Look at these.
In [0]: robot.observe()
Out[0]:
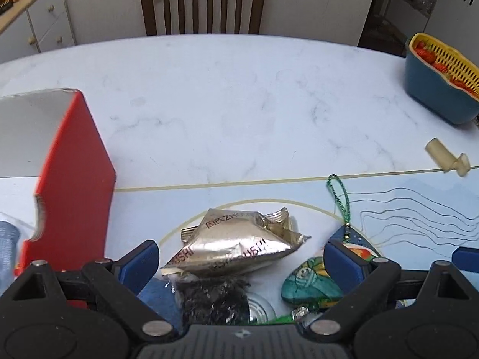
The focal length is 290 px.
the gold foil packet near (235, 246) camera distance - 18.1 cm
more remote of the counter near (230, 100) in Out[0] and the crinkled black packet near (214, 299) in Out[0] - the counter
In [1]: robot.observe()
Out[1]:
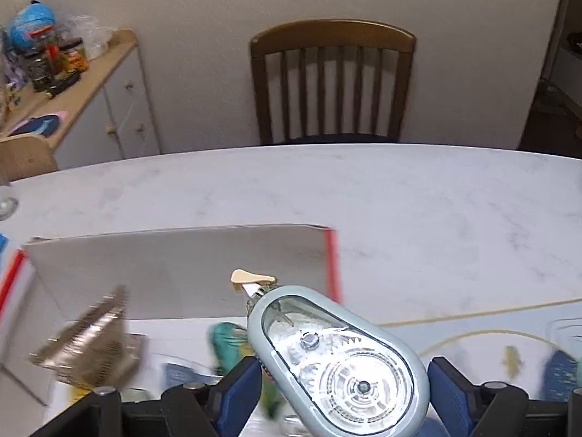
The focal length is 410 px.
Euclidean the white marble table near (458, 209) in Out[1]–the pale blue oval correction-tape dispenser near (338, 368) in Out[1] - 39.0 cm
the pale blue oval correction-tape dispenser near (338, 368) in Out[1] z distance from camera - 15.2 cm
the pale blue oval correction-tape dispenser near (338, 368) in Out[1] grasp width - 4.7 cm
